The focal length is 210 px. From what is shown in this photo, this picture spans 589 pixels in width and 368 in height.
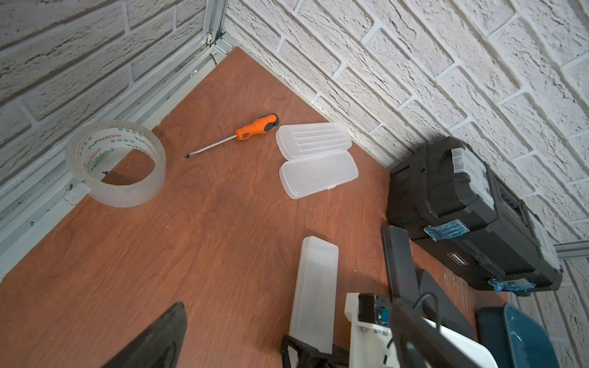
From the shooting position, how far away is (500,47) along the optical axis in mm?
379

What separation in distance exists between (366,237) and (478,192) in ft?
0.769

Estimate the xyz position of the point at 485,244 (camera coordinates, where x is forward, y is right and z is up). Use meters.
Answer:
(0.456, 0.432, -0.112)

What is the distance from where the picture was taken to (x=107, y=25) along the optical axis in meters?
0.264

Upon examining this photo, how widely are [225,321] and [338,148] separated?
418mm

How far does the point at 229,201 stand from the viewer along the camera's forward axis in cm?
35.0

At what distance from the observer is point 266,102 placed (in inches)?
18.96

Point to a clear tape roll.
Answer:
(116, 164)

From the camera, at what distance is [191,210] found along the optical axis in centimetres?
31.6

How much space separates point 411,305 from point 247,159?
1.449ft

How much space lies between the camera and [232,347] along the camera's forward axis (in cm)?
28.2

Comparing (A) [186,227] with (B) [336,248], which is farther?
(B) [336,248]

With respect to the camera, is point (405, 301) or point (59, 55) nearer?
point (59, 55)

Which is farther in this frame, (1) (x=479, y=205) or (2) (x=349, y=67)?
(2) (x=349, y=67)

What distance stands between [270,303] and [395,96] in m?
0.510

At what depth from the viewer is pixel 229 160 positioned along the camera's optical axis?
0.378m

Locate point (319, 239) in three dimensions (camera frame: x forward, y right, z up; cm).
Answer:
(38.0, 5.4, -8.5)

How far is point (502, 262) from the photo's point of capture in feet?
1.570
